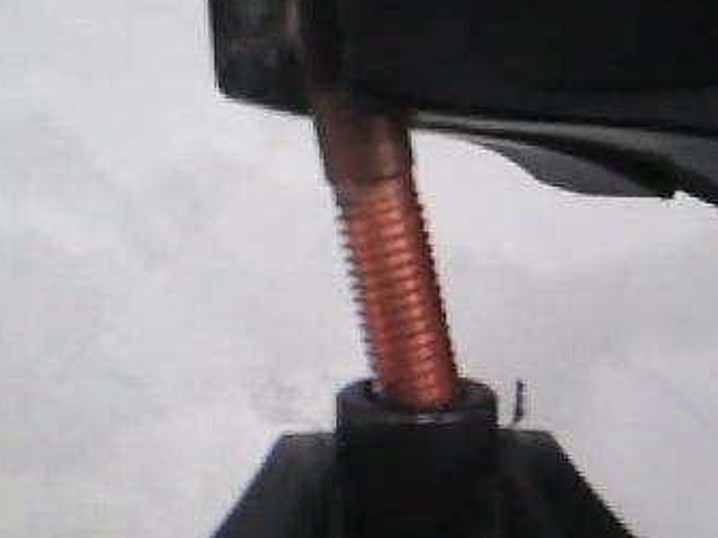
Estimate depth: the point at (391,384).
A. 107 mm
B. 161 mm
C. 243 mm
Answer: A
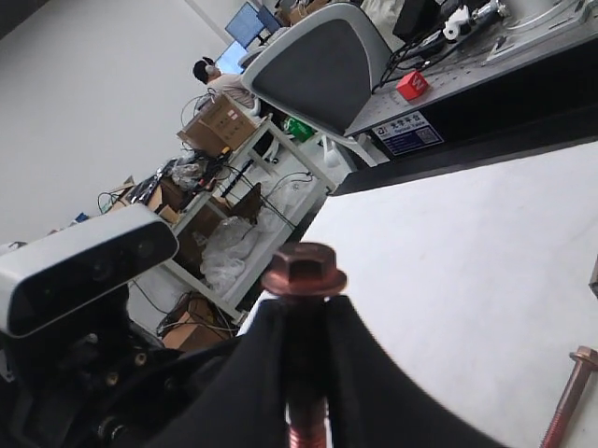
Estimate depth: the point at (115,65).
A. 3257 mm
B. 707 mm
C. 6989 mm
D. 1518 mm
Answer: A
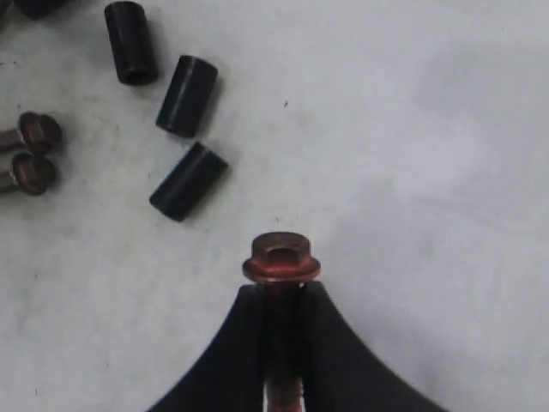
Estimate depth: the point at (319,57).
A. 115 mm
B. 307 mm
C. 188 mm
D. 504 mm
Answer: C
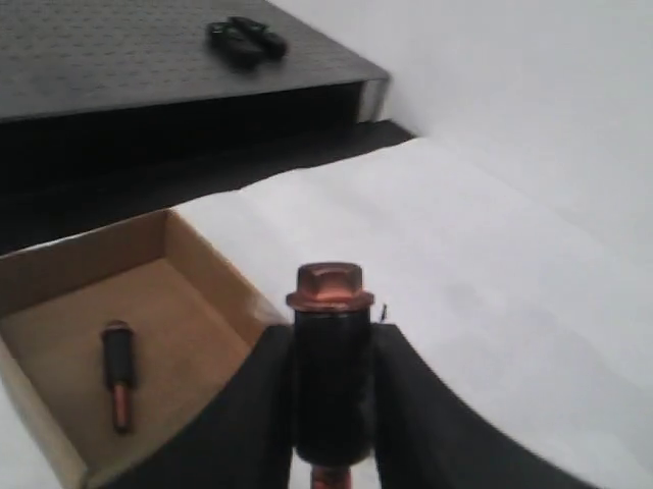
Estimate depth: the point at (269,361).
A. 97 mm
B. 202 mm
Answer: A
